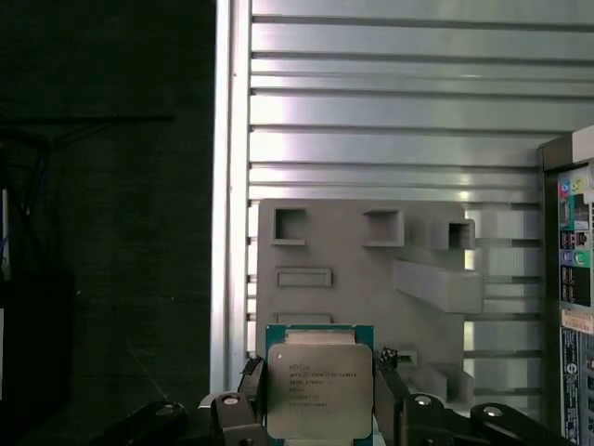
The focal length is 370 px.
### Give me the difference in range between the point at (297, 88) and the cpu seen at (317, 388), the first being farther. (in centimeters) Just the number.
24.7

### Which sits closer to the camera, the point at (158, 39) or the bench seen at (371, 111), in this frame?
bench seen at (371, 111)

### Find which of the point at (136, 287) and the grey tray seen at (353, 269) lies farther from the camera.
point at (136, 287)

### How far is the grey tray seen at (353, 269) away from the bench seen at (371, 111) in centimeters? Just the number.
17.0

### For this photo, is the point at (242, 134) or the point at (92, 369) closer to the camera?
point at (242, 134)

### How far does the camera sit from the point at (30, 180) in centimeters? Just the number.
110.4

